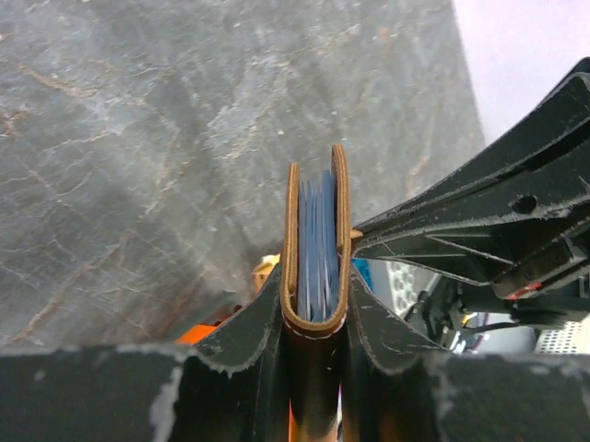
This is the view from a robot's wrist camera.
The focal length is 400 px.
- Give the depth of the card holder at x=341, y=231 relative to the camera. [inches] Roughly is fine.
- 4 in
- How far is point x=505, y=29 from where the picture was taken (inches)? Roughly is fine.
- 23 in
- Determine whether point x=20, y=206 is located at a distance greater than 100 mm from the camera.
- yes
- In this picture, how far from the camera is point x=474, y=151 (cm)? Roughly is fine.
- 61 cm
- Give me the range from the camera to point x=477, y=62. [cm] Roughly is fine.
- 62 cm
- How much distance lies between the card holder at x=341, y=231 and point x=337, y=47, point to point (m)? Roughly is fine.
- 0.29 m
